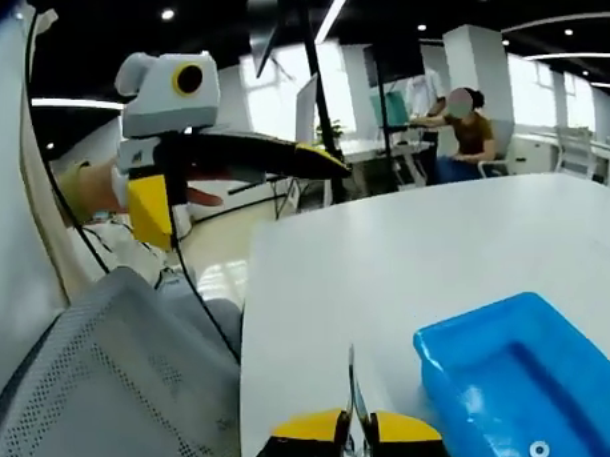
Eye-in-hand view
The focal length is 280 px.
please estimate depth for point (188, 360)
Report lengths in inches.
8.7
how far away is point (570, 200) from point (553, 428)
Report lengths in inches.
25.7
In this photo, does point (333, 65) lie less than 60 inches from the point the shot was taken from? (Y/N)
N
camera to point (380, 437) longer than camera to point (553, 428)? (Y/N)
N
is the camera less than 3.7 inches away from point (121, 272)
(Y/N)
N
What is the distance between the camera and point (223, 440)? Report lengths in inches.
7.3
